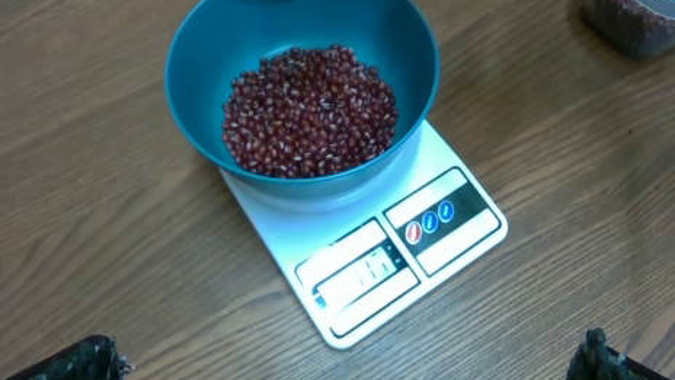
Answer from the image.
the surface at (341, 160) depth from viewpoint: 32cm.
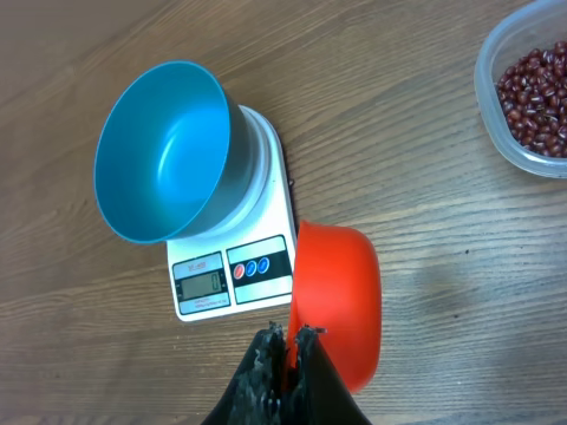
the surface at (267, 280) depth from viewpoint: 36cm.
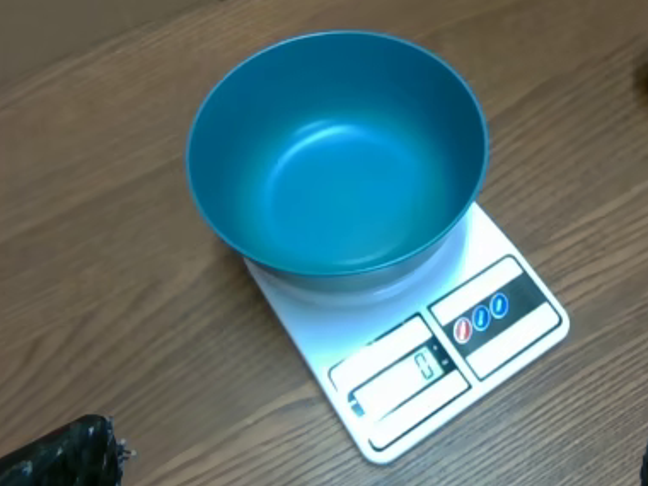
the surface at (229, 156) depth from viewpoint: 35cm.
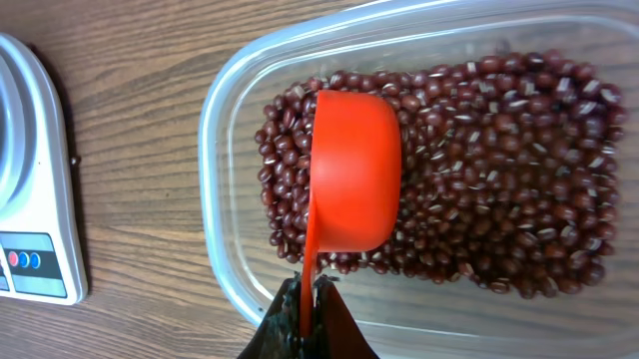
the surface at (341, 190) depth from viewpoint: 9cm.
